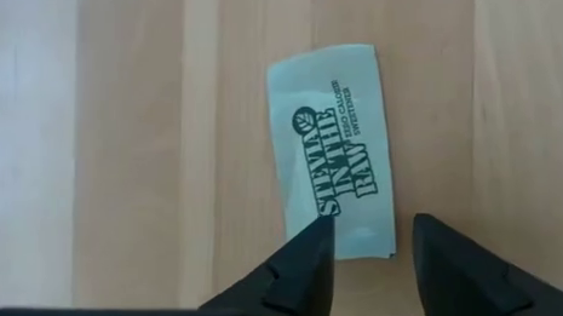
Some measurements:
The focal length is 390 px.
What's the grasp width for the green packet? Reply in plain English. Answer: About 3.4 cm, judging by the image.
